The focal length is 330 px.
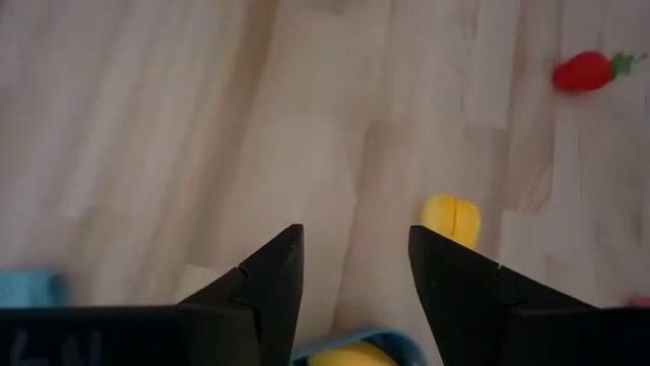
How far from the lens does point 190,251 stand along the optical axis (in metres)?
0.285

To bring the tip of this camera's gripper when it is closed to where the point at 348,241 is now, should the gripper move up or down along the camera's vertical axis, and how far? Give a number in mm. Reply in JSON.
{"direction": "down", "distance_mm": 30}

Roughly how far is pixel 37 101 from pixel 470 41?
16.77 inches

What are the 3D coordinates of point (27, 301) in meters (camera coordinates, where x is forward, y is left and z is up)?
(0.253, 0.233, -0.089)

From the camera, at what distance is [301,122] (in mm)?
313

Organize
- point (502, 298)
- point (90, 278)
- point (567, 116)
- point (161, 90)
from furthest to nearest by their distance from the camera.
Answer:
point (567, 116), point (161, 90), point (90, 278), point (502, 298)

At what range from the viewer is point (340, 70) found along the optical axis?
325 mm

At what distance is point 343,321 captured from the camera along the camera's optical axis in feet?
0.930

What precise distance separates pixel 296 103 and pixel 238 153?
7.3 cm

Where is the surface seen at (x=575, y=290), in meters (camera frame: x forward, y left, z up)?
(0.302, -0.230, -0.096)

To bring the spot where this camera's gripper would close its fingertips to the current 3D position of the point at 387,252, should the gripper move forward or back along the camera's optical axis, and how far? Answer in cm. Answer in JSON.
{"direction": "forward", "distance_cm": 18.7}

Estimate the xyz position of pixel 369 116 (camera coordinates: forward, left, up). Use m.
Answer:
(0.318, -0.040, 0.068)

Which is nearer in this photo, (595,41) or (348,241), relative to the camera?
(348,241)

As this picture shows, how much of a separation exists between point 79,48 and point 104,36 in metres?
0.025

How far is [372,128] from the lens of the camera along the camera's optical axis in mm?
316

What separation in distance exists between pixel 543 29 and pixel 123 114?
0.437m

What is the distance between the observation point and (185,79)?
313mm

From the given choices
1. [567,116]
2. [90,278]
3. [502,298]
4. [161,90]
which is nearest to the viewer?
[502,298]

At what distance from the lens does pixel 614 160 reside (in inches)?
12.89

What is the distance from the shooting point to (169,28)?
0.322m

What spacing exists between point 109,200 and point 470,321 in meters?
0.313

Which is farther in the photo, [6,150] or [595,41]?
[595,41]

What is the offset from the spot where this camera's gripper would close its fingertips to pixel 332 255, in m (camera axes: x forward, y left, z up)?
(0.183, 0.005, -0.042)

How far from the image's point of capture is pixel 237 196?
0.973 feet

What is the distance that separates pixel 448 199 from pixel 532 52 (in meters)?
0.205

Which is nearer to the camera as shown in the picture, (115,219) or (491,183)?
(115,219)

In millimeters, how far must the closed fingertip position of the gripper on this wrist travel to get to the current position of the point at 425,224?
185
